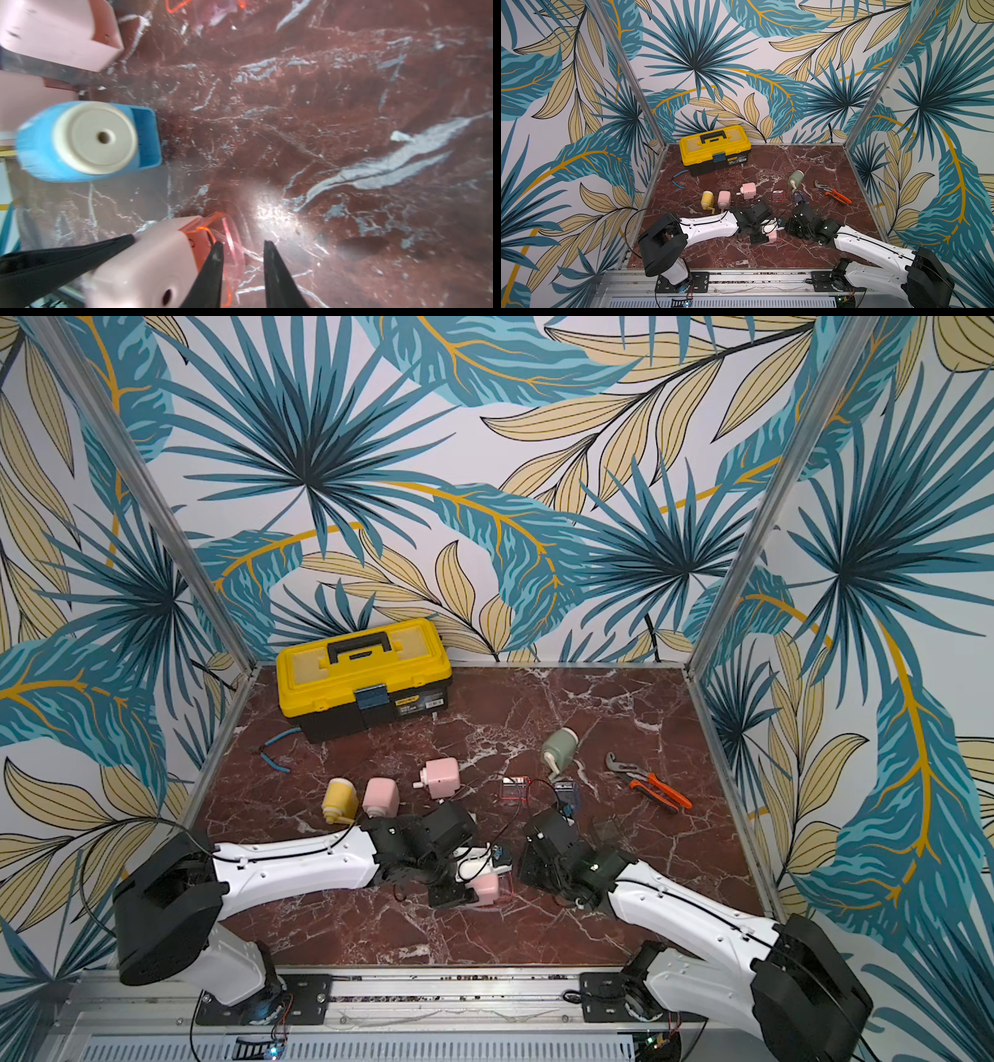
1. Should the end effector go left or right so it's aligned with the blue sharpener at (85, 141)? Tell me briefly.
I'd say left.
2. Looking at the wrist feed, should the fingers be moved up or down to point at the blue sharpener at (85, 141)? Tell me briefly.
Up, toward the blue sharpener at (85, 141).
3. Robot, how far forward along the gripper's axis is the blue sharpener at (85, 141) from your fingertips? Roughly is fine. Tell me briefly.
42 mm in the pointing direction.
